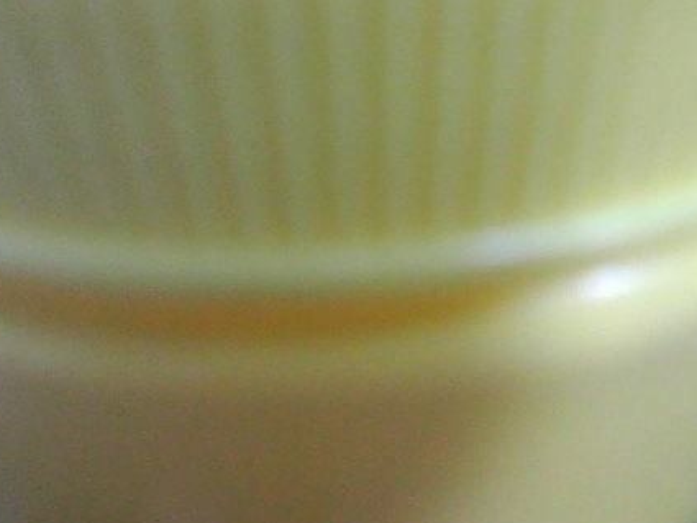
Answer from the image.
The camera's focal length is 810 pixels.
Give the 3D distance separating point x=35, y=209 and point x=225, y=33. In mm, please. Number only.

38

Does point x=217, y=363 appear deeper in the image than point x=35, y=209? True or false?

false

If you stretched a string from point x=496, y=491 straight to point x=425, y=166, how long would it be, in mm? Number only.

62

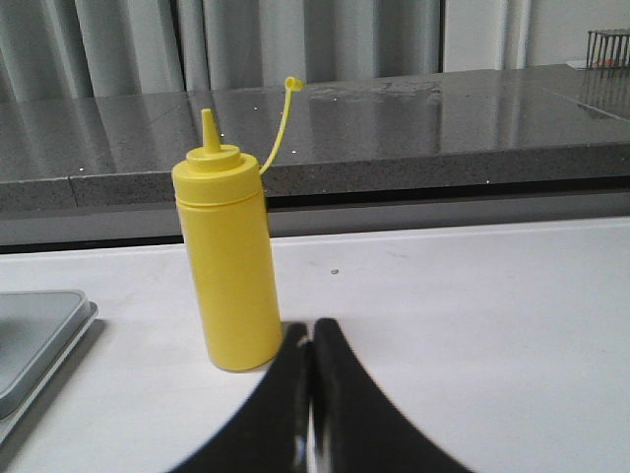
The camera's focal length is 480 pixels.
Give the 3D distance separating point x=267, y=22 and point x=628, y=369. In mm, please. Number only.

1012

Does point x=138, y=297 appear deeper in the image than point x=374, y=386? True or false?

true

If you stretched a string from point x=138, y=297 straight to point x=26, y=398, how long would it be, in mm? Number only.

170

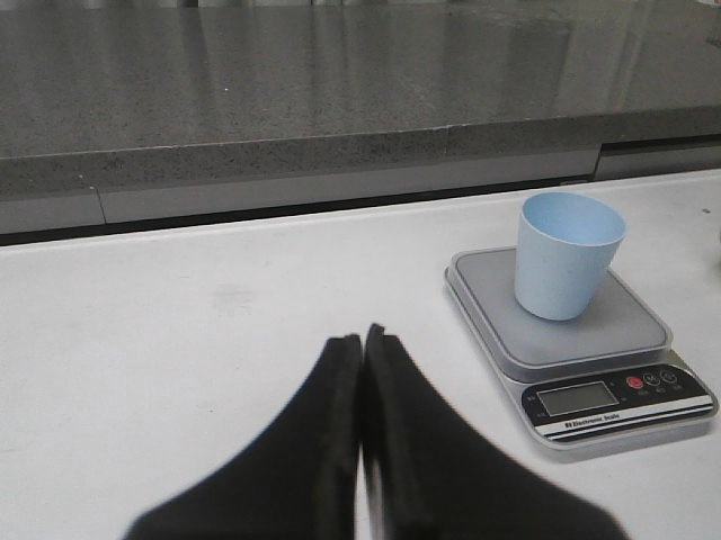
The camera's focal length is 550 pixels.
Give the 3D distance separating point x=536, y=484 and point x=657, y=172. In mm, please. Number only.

785

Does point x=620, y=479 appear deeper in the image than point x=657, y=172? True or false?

false

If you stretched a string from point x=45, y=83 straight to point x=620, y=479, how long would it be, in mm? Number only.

734

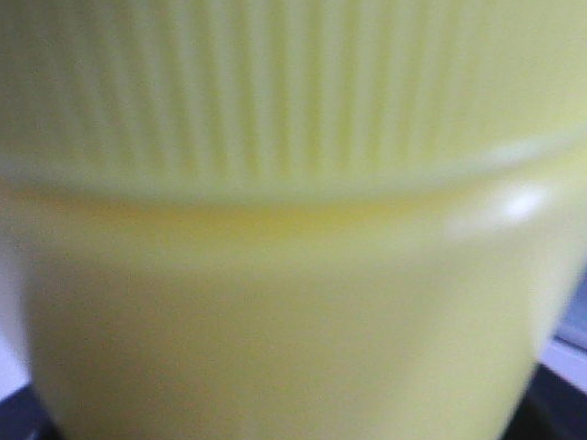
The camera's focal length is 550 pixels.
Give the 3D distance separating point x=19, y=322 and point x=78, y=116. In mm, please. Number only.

30

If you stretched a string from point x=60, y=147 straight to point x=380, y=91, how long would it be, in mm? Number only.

44

